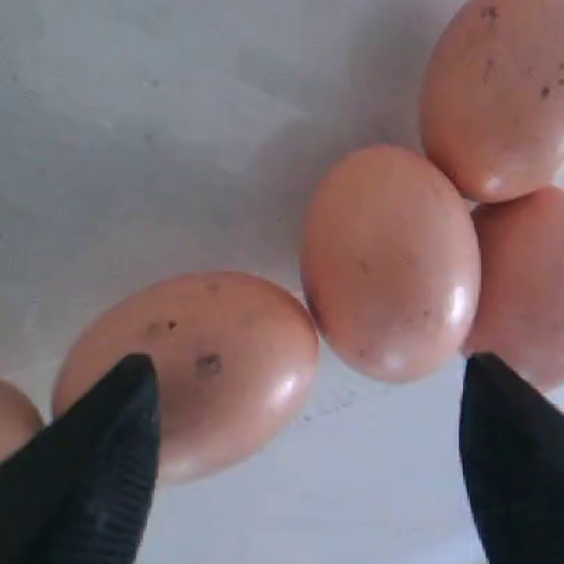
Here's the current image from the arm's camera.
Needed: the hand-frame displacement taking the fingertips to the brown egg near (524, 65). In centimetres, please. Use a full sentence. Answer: In the end effector's own frame, reaching the brown egg near (524, 65) takes a move of 4.5 centimeters to the right, 5.1 centimeters up and 5.0 centimeters forward.
